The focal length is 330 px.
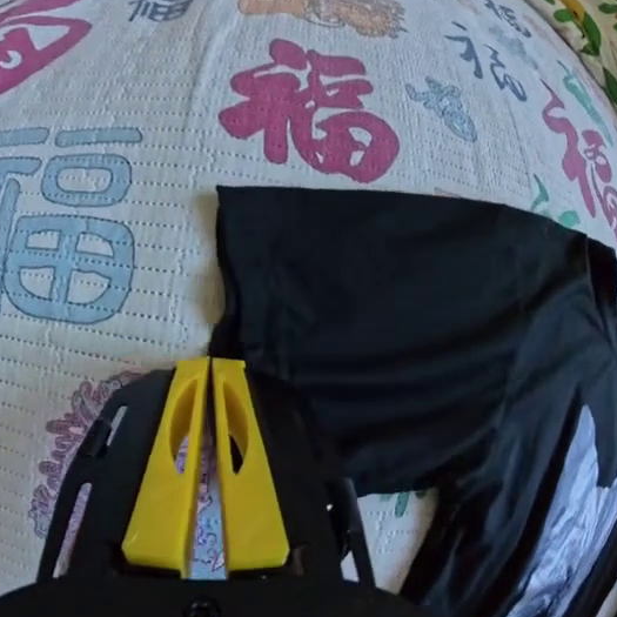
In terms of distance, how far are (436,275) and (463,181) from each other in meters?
0.08

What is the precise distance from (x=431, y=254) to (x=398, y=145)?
0.252ft

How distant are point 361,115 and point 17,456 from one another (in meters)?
0.30

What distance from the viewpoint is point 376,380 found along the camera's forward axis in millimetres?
180

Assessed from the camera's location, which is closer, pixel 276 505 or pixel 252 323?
pixel 276 505

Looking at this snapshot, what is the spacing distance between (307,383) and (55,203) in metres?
0.17

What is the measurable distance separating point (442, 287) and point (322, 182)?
95 mm

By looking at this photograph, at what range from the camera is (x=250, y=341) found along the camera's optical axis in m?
0.17

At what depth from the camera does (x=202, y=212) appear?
0.17m

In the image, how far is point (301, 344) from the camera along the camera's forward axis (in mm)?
172

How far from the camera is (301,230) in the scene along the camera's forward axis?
0.18m

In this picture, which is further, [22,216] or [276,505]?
[22,216]

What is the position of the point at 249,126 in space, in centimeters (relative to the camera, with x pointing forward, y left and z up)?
(18.7, 3.0, 11.2)

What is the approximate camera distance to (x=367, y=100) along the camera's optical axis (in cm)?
21.5

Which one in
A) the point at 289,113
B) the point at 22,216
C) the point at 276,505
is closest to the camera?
the point at 276,505

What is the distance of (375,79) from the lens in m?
0.22

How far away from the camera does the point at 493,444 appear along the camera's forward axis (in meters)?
0.19

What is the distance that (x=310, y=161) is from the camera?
0.634ft

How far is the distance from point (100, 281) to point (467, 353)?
0.22 meters

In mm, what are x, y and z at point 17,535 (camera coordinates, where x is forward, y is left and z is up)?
(109, 162, -132)

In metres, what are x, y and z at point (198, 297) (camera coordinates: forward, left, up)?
(0.162, 0.056, 0.006)

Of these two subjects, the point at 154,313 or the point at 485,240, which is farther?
the point at 485,240

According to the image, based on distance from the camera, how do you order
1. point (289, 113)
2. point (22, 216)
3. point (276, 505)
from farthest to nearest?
point (289, 113) > point (22, 216) > point (276, 505)
